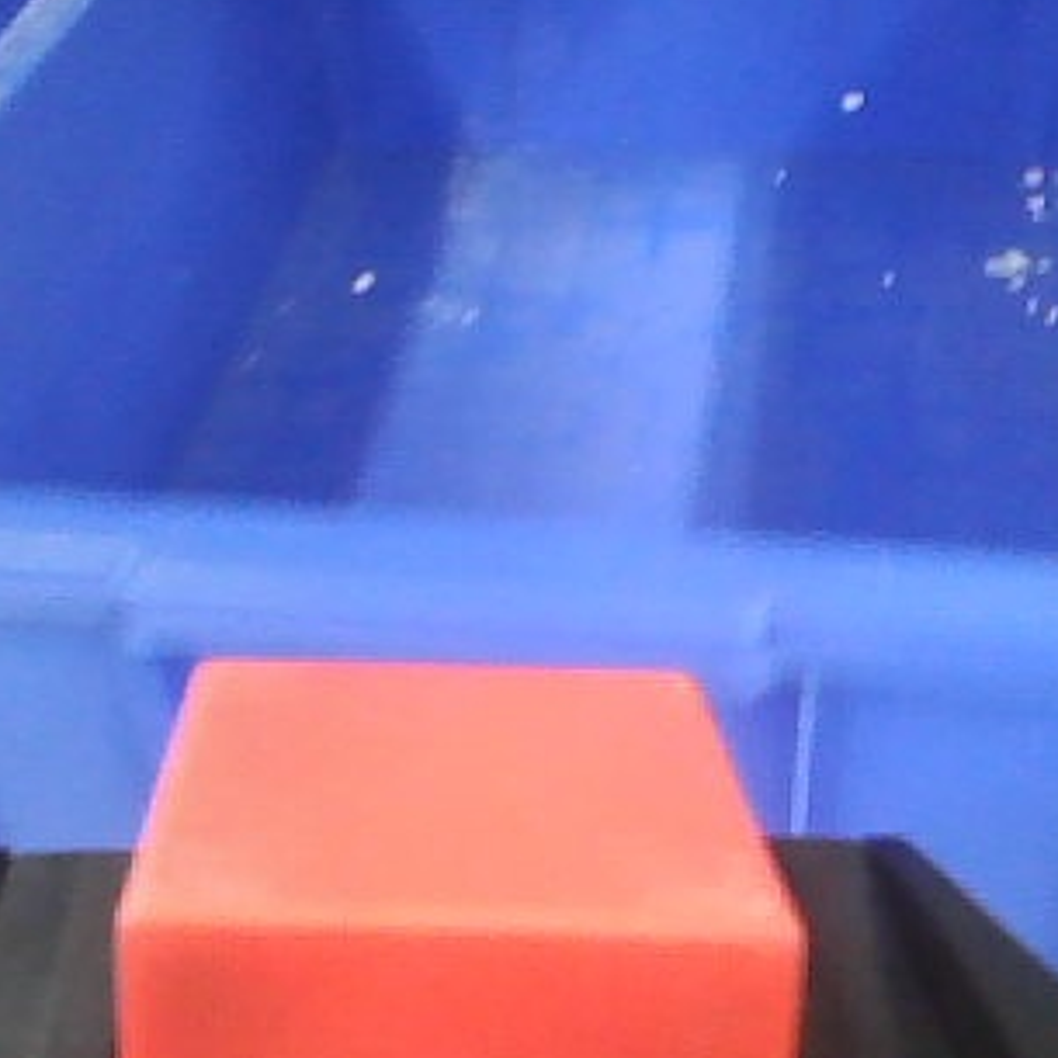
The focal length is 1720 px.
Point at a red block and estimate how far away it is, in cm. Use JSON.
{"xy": [459, 934], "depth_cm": 7.5}
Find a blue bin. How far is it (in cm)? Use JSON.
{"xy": [560, 206], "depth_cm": 73.4}
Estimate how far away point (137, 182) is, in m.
0.579
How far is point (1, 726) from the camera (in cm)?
39.9
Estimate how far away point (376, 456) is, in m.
0.616
